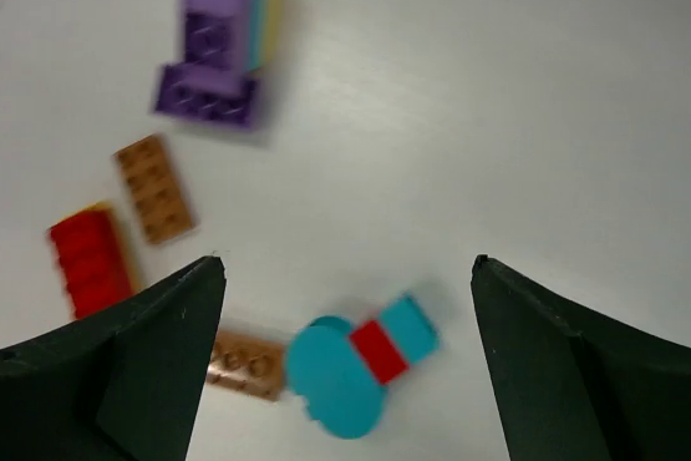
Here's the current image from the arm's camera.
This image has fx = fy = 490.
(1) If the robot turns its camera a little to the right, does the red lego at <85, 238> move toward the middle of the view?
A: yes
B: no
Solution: B
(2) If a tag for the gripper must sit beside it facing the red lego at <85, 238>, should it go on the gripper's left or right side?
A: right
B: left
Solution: B
